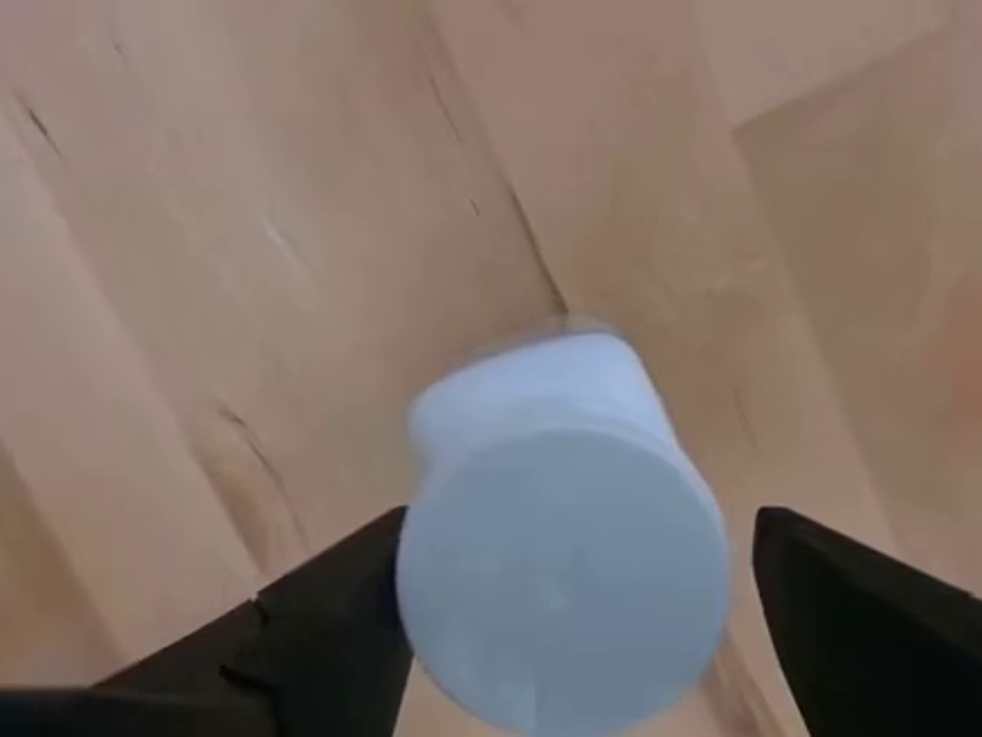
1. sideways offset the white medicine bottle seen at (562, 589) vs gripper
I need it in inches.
left by 0.3 inches
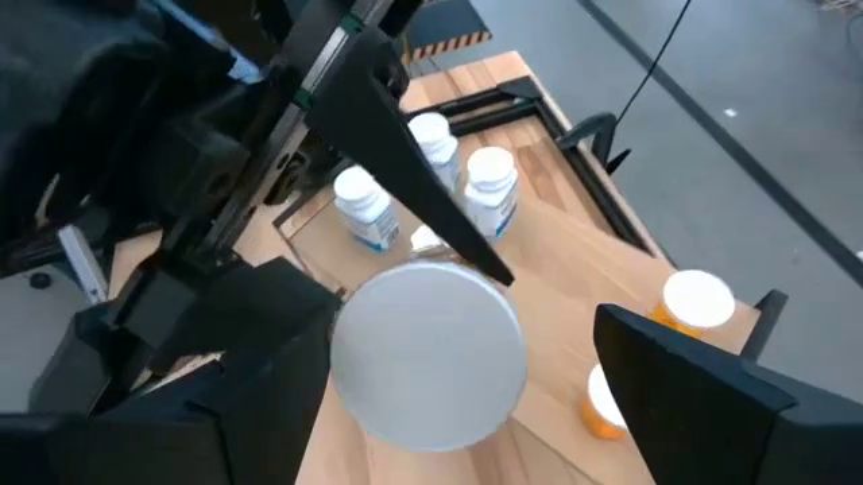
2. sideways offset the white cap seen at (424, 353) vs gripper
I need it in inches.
left by 0.4 inches
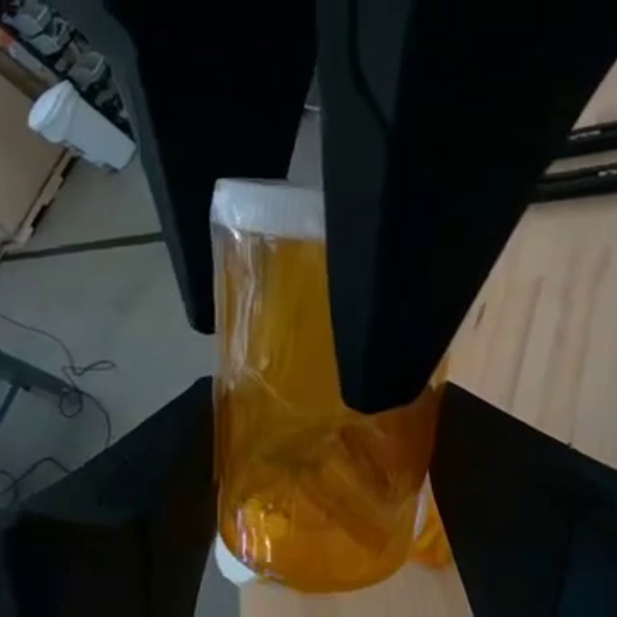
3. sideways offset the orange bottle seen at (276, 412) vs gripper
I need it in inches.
left by 0.4 inches
